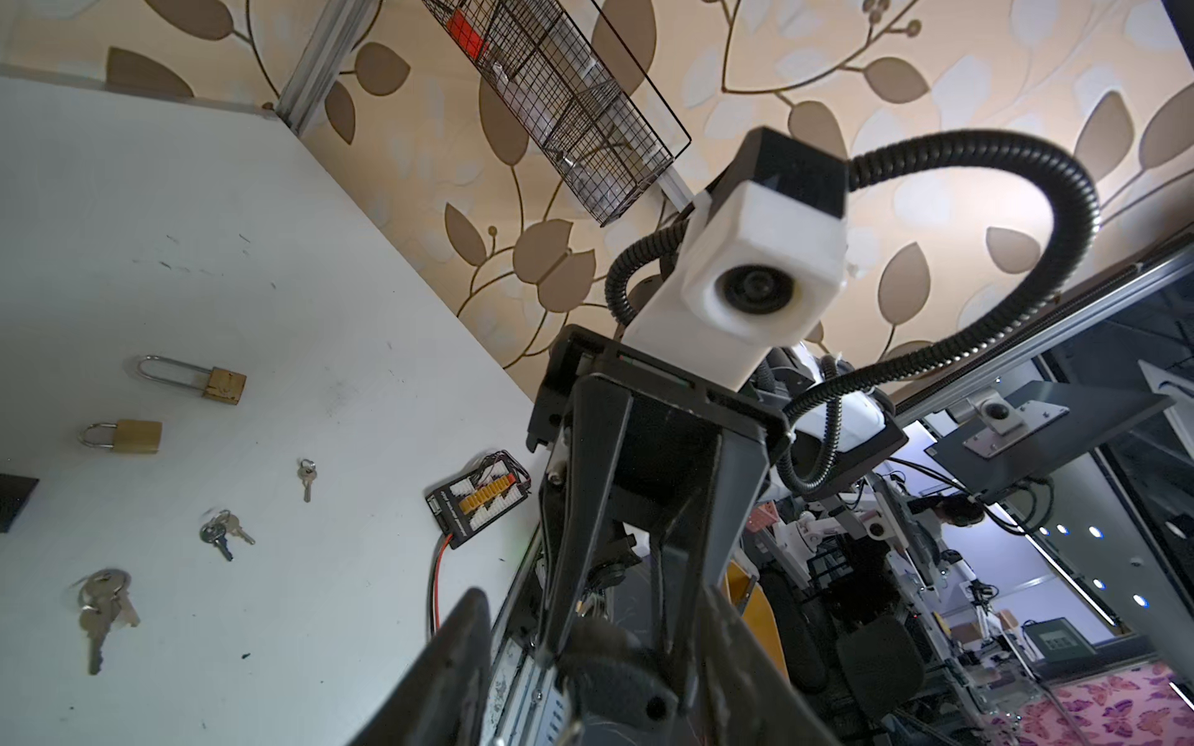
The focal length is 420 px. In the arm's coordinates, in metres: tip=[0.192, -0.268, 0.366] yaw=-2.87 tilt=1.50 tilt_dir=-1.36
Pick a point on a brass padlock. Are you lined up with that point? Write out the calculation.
Brass padlock: at (134, 433)
Spot straight below the gripper: below the picture
Offset right in the picture ≈ -0.172 m
Offset up in the picture ≈ 0.200 m
Picture right, in the arm's axes = (cos(yaw), sin(yaw)) = (cos(-2.87), sin(-2.87)) = (-0.963, -0.268)
Picture up, in the arm's axes = (-sin(yaw), cos(yaw)) = (0.268, -0.963)
Move = offset right * picture right + offset up * picture up = -0.172 * (-0.963, -0.268) + 0.200 * (0.268, -0.963) = (0.219, -0.147) m
New position = tip + move = (0.192, -0.268) + (0.219, -0.147) = (0.411, -0.415) m
Distance to move = sqrt(0.219^2 + (-0.147)^2) = 0.264 m
Lined up (within 0.02 m)? 0.264 >= 0.02, so no
